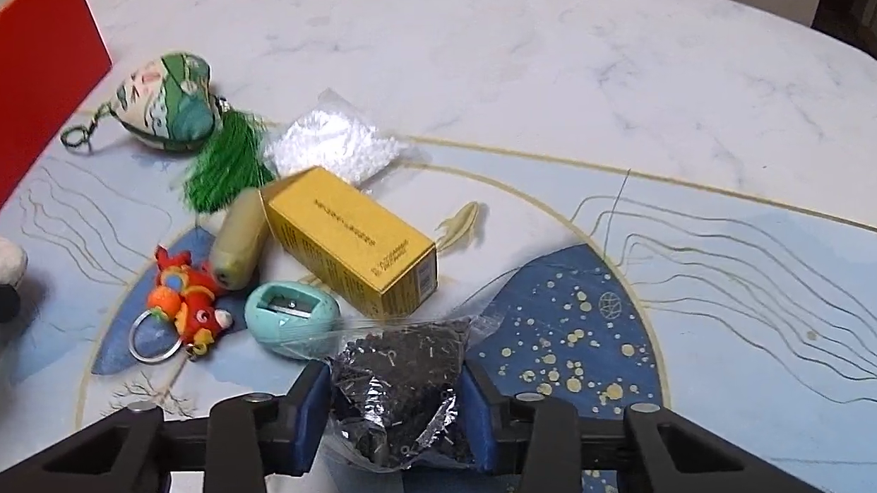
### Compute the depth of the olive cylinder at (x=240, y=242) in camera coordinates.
Roughly 217 mm from the viewpoint.

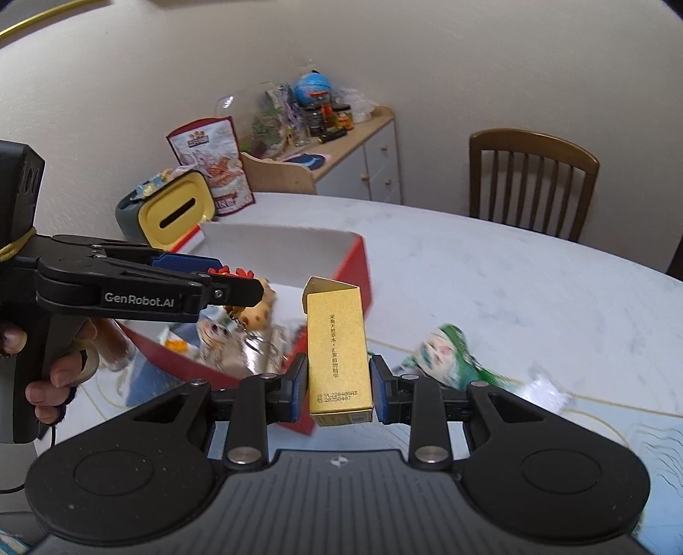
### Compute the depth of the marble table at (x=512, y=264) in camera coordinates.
Roughly 435 mm from the viewpoint.

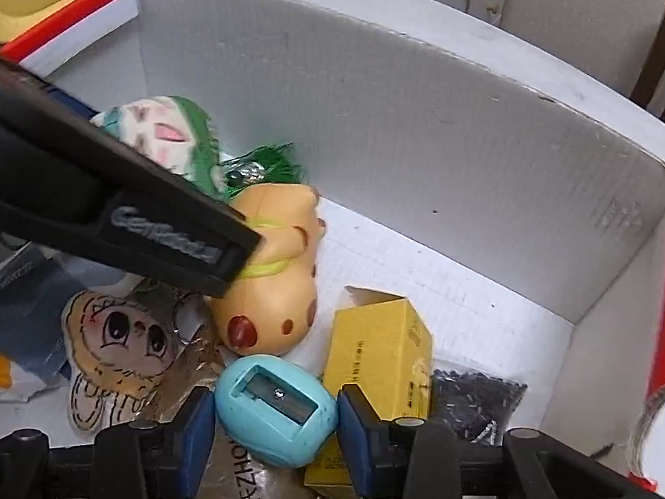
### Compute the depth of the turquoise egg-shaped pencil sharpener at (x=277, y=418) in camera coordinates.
Roughly 132 mm from the viewpoint.

